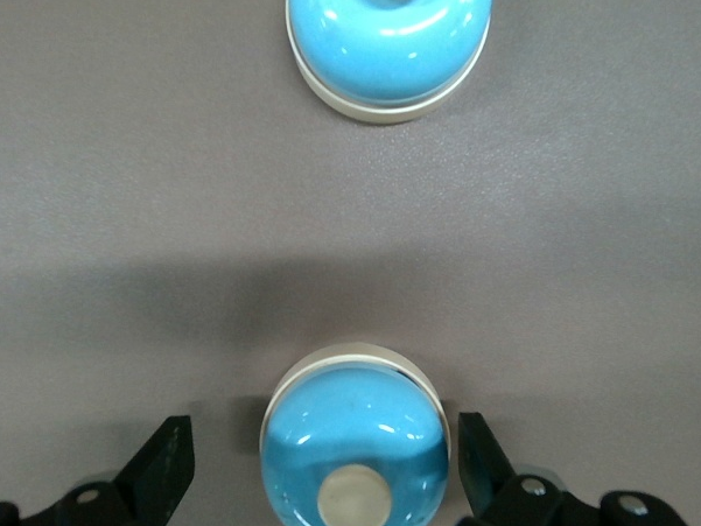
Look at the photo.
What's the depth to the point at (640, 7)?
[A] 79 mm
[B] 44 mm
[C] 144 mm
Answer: C
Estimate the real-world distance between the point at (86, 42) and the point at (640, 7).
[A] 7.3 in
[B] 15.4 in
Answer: A
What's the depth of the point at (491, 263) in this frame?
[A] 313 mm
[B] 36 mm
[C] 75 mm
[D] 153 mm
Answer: D
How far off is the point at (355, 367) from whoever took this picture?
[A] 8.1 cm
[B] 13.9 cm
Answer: B
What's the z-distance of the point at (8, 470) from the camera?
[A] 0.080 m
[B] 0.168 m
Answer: B
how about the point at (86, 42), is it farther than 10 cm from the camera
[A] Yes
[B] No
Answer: A
